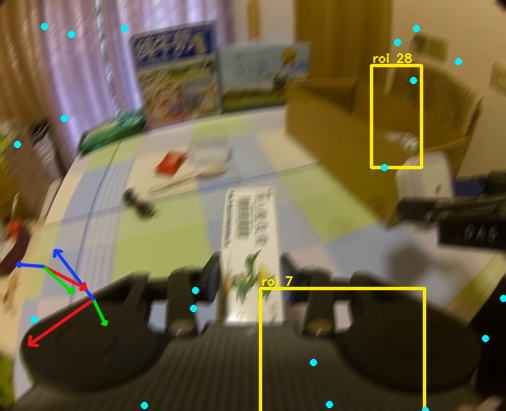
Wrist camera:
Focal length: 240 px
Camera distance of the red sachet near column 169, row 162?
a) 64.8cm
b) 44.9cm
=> b
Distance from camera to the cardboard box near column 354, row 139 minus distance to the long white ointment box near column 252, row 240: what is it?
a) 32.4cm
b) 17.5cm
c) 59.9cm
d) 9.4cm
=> b
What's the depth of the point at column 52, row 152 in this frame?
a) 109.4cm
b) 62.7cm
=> a
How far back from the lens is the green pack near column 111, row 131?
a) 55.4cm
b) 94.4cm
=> a
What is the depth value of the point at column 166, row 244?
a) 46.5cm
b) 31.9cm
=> b
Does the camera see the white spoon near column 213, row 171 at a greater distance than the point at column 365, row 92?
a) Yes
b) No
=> b
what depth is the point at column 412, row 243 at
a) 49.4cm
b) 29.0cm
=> b
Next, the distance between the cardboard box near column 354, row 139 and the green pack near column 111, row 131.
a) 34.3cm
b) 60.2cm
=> b
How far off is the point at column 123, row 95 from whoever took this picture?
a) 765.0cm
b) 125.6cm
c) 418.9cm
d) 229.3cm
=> b
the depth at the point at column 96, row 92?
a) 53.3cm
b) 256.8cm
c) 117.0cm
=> c
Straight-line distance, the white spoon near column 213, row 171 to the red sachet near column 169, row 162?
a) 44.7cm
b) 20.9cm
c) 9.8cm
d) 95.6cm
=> c
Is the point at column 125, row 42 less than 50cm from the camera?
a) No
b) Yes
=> a
